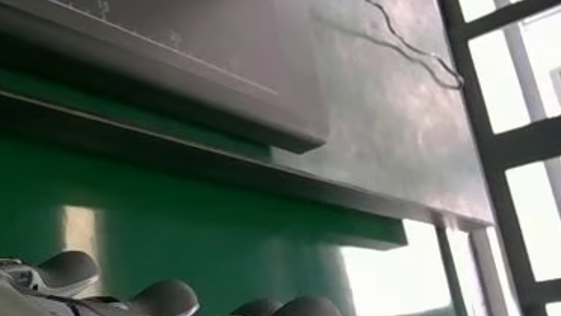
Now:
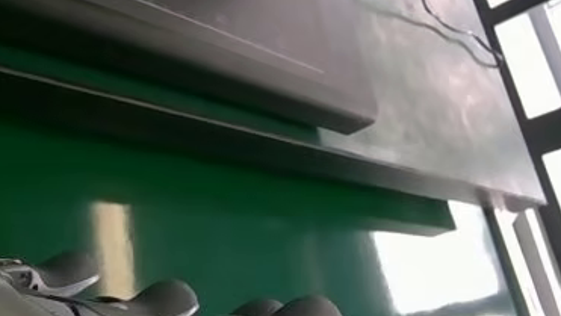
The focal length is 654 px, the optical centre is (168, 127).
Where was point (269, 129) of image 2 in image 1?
[222, 145]
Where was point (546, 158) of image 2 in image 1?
[509, 173]
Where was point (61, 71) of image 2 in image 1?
[12, 83]
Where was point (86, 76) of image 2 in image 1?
[38, 88]
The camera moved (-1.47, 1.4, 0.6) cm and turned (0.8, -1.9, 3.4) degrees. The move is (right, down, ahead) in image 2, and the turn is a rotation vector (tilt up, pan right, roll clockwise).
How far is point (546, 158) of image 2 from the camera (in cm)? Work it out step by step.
Same point in image 1: (509, 173)
Lens distortion: small
Corrected for the turn = (509, 173) rotated by (-0.8, 1.9, -3.4) degrees = (540, 162)
Parallax in x = 540 − 546 = -6 px, too small to triangulate
Estimated depth ≈ 267.5 cm
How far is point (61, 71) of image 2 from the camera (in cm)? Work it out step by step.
Same point in image 1: (12, 83)
Lens distortion: small
Corrected for the turn = (12, 83) rotated by (-0.8, 1.9, -3.4) degrees = (33, 101)
Parallax in y = 101 − 71 = 30 px
Pixels from centre = 101 − 127 = -26 px
Depth = (focal length × move down − pixels from centre × move ahead) ÷ parallax = (654 × 1.4 − (-26) × 0.6) ÷ 30 = (915.6 − (-15.6)) ÷ 30 = 931.2 ÷ 30 = 31.0 cm
